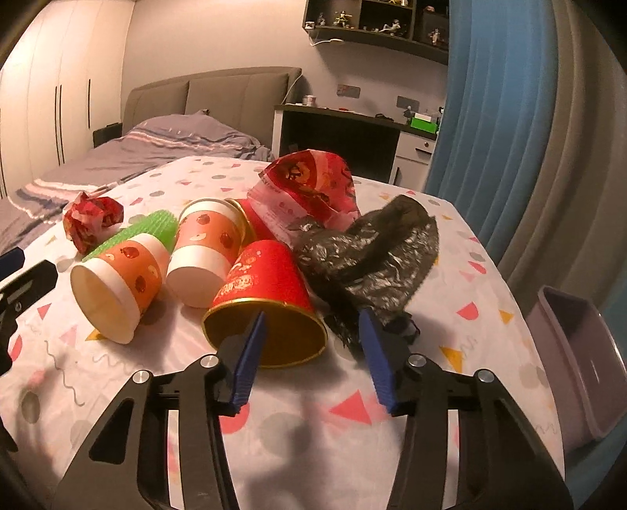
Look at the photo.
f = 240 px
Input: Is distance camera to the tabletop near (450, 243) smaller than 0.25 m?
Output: Nope
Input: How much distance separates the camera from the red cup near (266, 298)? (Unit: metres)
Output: 0.131 m
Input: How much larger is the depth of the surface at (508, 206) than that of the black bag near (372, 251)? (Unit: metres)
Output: 0.288 m
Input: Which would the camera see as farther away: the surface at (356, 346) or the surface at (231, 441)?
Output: The surface at (356, 346)
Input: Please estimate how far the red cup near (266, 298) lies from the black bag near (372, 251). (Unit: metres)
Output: 0.069 m
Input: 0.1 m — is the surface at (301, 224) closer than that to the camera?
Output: Nope
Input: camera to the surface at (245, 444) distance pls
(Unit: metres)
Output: 0.110 m
